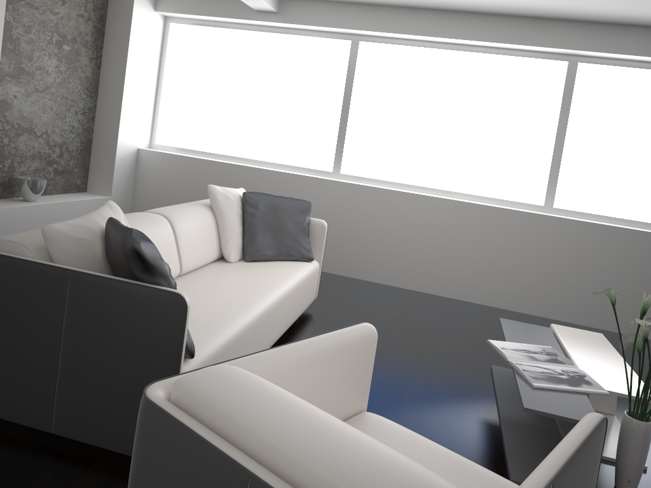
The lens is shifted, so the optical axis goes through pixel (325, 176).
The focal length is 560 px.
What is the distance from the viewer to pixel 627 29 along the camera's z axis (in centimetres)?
454

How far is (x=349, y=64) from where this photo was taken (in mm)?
5357

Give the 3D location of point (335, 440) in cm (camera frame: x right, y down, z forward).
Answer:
(2, 48, 102)

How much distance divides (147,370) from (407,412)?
1.36m

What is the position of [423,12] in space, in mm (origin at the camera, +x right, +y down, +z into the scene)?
(865, -1459, 4964)

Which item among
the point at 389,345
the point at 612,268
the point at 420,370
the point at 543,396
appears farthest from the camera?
the point at 612,268

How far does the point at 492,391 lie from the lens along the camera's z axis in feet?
10.1

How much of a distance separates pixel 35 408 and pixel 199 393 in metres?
1.25

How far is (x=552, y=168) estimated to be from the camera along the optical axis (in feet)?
16.1

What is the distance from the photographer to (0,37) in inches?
155

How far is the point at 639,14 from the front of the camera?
13.8 feet

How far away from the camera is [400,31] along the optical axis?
16.5 feet

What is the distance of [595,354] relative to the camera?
298 cm

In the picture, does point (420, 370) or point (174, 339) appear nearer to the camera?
point (174, 339)

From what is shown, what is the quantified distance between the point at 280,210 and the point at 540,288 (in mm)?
2429

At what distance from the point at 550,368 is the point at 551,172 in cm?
265

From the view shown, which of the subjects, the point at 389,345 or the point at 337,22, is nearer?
the point at 389,345

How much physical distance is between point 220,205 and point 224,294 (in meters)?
0.90

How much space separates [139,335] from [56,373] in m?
0.37

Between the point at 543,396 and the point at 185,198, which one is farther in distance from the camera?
the point at 185,198

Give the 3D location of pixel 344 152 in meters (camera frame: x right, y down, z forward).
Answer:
(0.19, -0.23, 5.46)

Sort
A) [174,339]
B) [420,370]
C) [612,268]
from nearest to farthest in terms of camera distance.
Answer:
[174,339] → [420,370] → [612,268]

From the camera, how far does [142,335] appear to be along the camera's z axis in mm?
1921
